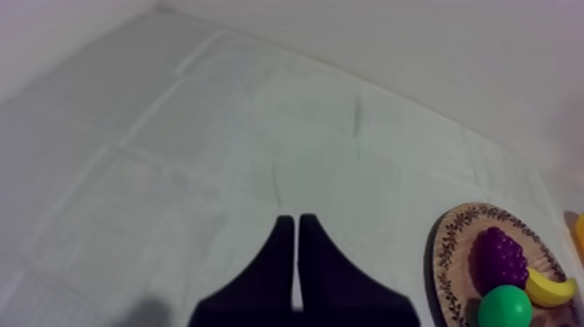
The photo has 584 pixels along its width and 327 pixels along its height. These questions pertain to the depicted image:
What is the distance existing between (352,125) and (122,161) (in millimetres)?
345

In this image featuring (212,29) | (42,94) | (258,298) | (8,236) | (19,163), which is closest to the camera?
(258,298)

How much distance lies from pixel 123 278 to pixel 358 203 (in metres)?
0.28

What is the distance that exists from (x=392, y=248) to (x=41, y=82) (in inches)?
22.16

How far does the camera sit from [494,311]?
273 millimetres

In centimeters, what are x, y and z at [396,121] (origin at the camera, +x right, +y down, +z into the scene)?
(18.7, -8.0, 57.9)

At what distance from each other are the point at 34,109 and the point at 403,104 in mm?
646

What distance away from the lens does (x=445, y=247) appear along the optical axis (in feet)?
1.24

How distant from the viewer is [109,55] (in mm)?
501

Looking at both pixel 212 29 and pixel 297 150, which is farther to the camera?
pixel 212 29

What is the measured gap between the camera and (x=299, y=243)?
109 millimetres

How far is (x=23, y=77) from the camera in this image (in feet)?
1.27

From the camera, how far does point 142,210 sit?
12.65 inches

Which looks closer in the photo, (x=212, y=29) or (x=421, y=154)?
(x=421, y=154)

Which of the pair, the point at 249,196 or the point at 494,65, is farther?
the point at 494,65

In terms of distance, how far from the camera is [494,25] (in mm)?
514

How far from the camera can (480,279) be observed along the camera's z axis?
349 mm

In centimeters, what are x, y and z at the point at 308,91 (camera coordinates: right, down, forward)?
(2.9, -12.7, 56.5)

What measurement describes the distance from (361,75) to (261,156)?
0.34 m

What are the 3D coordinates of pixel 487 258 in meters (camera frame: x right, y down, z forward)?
(0.238, 0.113, 0.350)

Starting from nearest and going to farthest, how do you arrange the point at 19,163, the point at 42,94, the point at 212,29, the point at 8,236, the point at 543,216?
the point at 8,236 → the point at 19,163 → the point at 42,94 → the point at 543,216 → the point at 212,29

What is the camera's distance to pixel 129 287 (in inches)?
10.11

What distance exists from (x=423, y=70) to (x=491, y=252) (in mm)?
397
